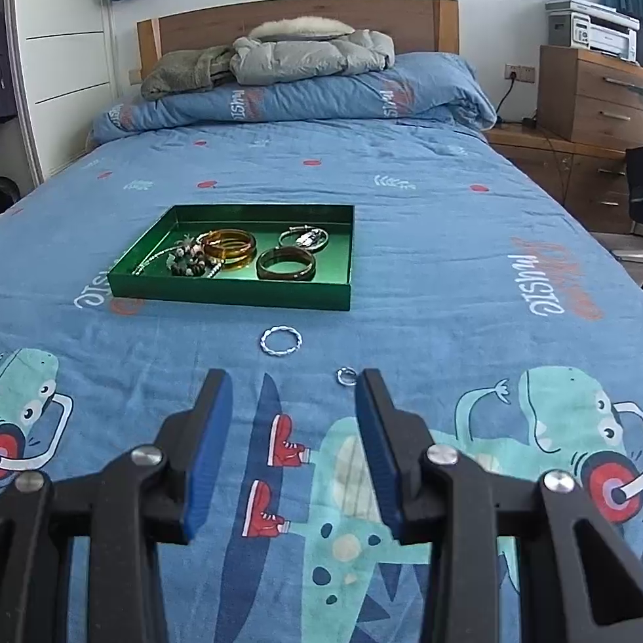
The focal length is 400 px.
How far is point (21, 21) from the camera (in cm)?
112.9
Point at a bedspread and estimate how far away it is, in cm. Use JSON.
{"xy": [430, 251], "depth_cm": 54.2}
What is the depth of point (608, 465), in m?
0.228
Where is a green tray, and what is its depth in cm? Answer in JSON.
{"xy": [234, 294], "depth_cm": 45.0}
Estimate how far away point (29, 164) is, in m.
1.428
